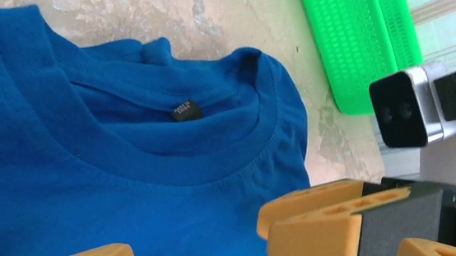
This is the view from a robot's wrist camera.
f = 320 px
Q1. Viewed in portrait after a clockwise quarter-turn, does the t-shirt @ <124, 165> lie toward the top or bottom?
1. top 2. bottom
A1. 1. top

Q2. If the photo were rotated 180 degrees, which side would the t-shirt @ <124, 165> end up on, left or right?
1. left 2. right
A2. 2. right

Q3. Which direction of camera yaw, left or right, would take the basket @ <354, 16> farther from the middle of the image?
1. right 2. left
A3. 2. left

